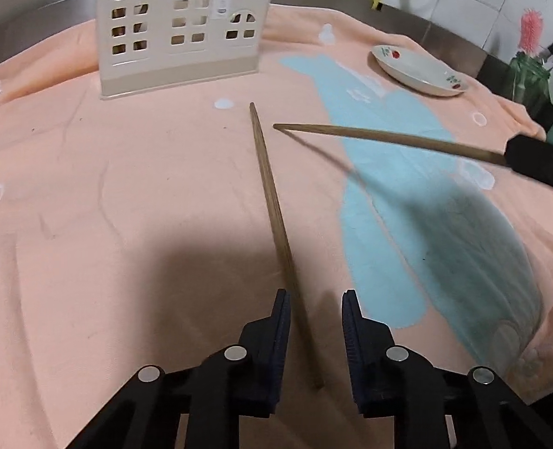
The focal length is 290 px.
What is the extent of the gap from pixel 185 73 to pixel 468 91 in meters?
0.450

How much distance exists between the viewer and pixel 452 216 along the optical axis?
0.203 metres

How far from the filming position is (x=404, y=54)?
0.450 m

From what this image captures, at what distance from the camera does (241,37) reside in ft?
0.885

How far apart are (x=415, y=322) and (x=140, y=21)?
12.96 inches

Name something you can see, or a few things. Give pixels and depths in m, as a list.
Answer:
- brown chopstick [274, 214]: 0.174 m
- peach towel [104, 204]: 0.160 m

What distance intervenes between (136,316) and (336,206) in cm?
13.9

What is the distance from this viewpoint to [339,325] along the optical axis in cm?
13.6

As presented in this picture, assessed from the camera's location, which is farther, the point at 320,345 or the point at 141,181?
the point at 141,181

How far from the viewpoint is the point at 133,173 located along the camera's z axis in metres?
0.181

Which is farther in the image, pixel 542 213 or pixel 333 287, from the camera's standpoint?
pixel 542 213

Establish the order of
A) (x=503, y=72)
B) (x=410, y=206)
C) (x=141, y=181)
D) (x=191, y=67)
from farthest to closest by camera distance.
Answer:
(x=503, y=72) → (x=191, y=67) → (x=410, y=206) → (x=141, y=181)

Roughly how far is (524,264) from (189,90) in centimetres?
36.4

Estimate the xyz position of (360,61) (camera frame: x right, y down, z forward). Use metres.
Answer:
(0.135, -0.281, 0.420)

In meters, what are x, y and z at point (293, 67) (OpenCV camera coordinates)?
(0.017, -0.214, 0.350)

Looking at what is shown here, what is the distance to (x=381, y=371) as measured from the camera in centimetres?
6.9

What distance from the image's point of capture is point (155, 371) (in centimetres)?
6.9

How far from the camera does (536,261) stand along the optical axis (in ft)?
0.604
